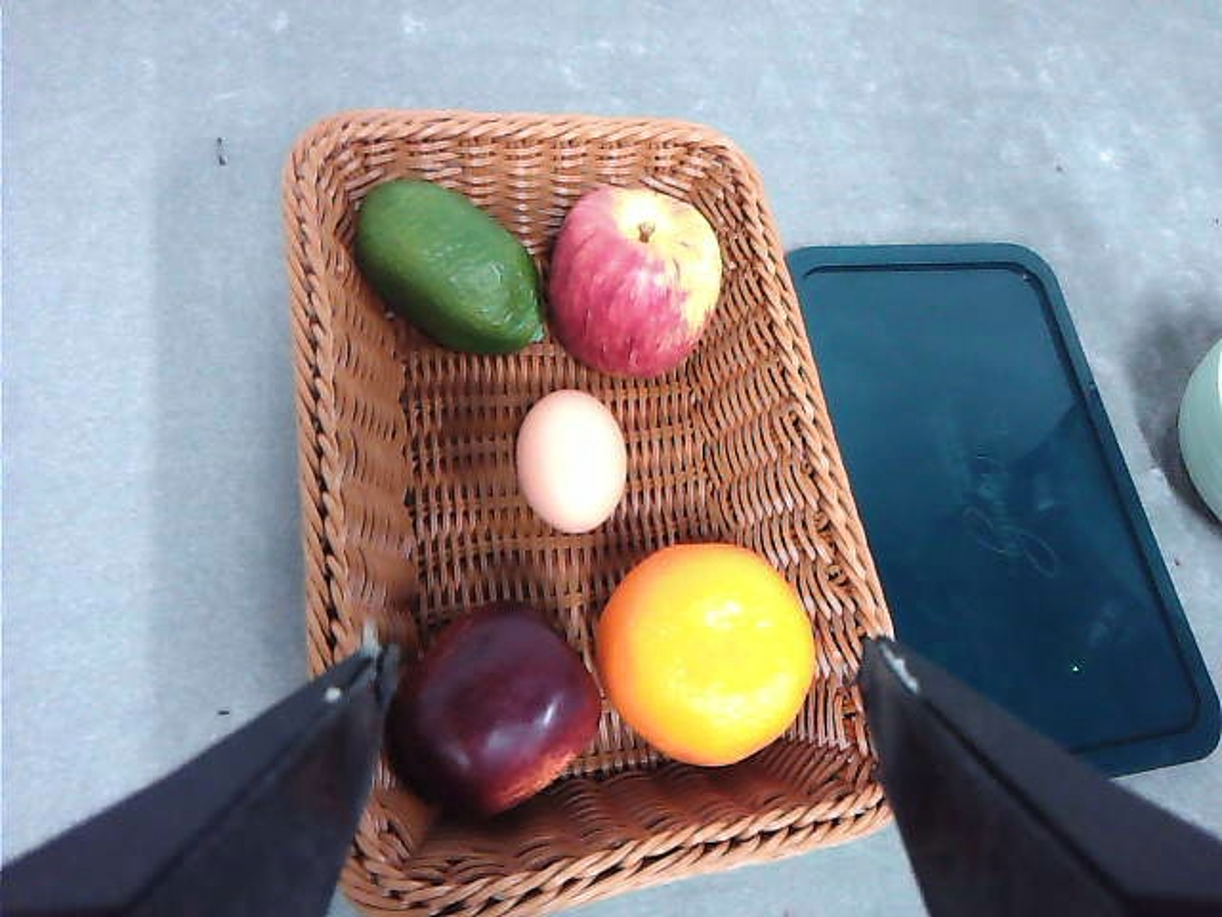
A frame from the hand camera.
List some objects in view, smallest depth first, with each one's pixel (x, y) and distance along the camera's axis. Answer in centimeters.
1. red apple: [499, 703], 26.8 cm
2. orange fruit: [707, 652], 28.7 cm
3. red apple: [636, 274], 32.8 cm
4. egg: [569, 447], 32.9 cm
5. green avocado: [438, 260], 33.2 cm
6. brown wicker basket: [415, 518], 34.4 cm
7. dark teal tray: [1012, 543], 41.2 cm

